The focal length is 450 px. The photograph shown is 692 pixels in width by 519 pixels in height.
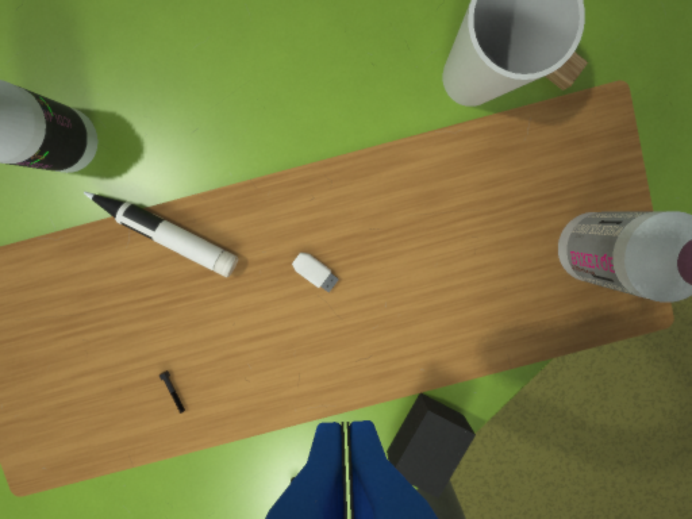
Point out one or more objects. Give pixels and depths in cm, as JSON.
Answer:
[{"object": "cup", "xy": [510, 46], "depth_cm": 33.0}, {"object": "plug", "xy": [315, 272], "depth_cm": 36.6}, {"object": "bottle", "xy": [631, 252], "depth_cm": 28.3}, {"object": "bolt", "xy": [172, 389], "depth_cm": 37.6}, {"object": "marker", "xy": [168, 234], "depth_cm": 35.0}, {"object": "block", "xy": [430, 445], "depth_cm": 35.5}]

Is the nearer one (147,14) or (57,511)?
(147,14)

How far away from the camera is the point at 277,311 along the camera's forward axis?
1.235 ft

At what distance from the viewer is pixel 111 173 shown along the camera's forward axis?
1.198 feet

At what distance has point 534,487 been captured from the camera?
1261 millimetres

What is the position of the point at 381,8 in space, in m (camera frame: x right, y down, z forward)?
(0.028, -0.199, 0.355)

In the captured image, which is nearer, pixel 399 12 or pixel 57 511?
pixel 399 12

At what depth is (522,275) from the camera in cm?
37.6

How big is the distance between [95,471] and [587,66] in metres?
0.535

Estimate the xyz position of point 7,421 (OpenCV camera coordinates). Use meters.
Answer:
(-0.290, 0.138, 0.383)

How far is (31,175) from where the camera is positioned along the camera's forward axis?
364 mm

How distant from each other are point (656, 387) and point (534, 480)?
423 millimetres

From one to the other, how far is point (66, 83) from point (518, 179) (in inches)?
14.65

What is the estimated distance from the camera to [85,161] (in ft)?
1.174

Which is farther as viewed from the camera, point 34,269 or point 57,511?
point 57,511

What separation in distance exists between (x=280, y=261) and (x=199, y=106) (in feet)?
0.463

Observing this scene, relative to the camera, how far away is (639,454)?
4.119 feet

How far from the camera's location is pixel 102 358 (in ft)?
1.242
